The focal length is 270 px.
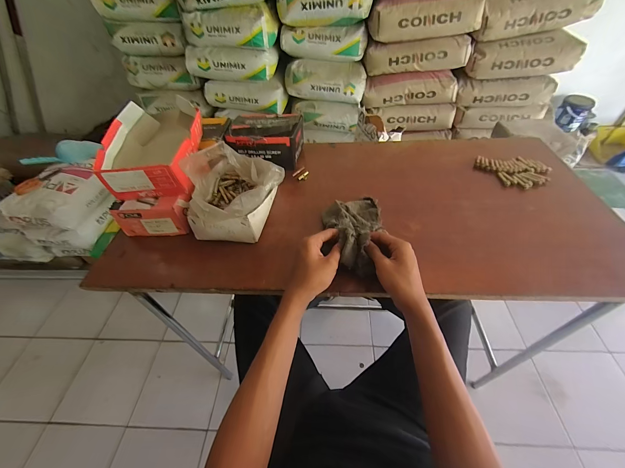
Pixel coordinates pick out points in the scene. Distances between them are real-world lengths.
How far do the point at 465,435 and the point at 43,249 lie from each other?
163.3 cm

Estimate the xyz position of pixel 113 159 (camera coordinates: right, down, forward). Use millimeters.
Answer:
(-406, -151, 544)

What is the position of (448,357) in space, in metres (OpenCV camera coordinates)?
(0.183, 0.166, 0.359)

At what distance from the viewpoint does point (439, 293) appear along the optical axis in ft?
1.47

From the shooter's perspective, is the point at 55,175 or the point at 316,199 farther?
the point at 55,175

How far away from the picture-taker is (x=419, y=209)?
0.57 m

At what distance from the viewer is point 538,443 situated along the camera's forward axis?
2.843 ft

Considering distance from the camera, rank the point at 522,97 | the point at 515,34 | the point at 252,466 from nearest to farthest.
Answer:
the point at 252,466, the point at 515,34, the point at 522,97

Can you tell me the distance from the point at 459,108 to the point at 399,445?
1359 millimetres

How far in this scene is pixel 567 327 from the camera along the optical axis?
0.59 metres

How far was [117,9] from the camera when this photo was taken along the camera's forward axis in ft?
3.45

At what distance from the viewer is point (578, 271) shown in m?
0.46

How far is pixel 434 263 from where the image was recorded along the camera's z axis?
486 mm

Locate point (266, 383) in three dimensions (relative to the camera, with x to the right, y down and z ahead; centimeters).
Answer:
(-6.1, 20.1, 35.7)

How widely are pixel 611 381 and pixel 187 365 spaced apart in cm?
164.6

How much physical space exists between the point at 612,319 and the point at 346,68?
1673 mm

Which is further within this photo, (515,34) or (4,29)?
(4,29)

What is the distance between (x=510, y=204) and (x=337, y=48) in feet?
3.00

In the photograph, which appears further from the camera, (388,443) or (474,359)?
(474,359)

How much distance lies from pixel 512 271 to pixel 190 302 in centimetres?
125.5

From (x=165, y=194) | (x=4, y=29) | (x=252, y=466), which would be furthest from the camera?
(x=4, y=29)

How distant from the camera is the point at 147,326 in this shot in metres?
1.30

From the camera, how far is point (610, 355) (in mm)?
1035
